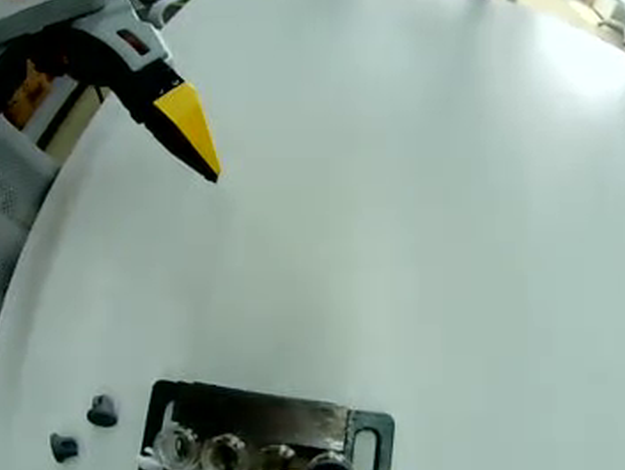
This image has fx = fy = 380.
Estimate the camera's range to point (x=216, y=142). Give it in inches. 11.4 inches.
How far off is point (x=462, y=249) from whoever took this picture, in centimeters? 24.1 centimeters.
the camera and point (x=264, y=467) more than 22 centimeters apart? No.
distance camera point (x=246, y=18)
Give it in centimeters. 40.9 centimeters.
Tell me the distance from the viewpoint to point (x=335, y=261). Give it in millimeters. 234 millimeters.
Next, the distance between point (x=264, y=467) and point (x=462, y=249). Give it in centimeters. 18.6 centimeters.
